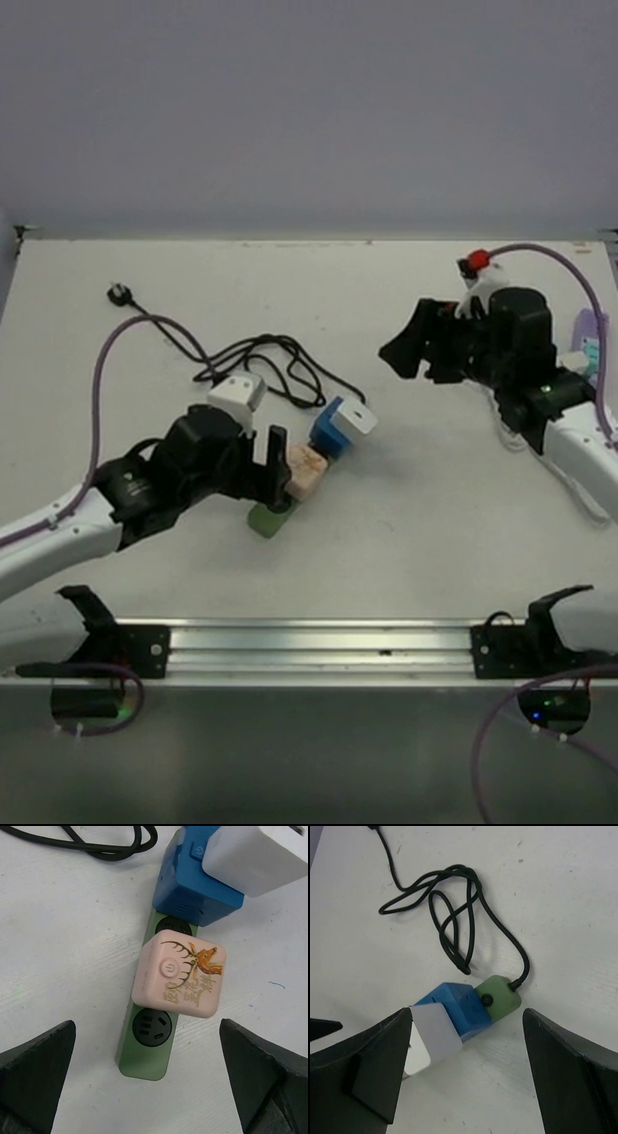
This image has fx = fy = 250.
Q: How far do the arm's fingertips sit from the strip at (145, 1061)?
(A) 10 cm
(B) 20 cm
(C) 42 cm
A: (A) 10 cm
